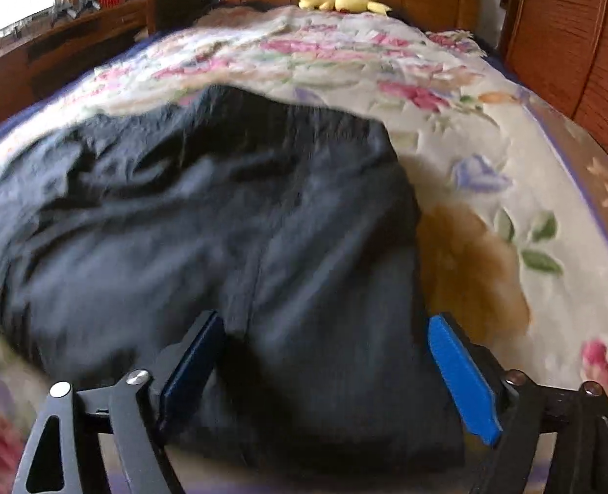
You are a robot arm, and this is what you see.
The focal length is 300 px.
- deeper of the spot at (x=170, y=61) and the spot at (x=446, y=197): The spot at (x=170, y=61).
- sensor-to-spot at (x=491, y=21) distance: 118.6 cm.
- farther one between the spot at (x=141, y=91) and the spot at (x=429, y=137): The spot at (x=141, y=91).
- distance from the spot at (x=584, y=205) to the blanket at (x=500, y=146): 18.3 cm.
